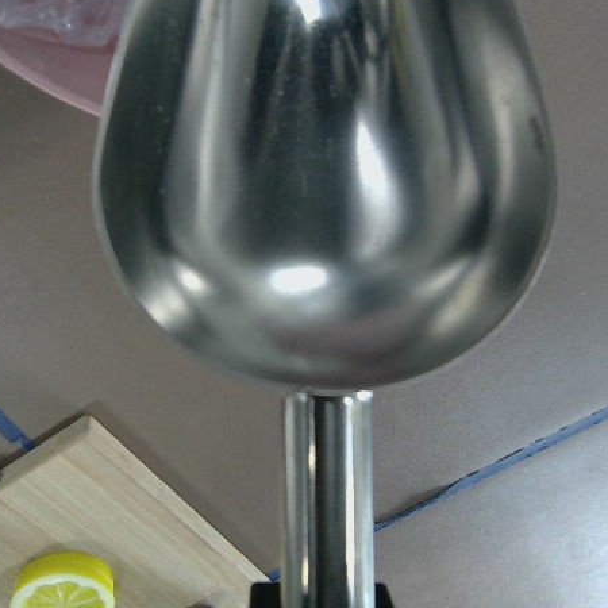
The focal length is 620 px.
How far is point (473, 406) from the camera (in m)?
0.39
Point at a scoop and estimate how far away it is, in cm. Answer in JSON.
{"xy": [323, 169], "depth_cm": 11.1}
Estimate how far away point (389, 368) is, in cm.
11.4
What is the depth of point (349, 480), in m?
0.11
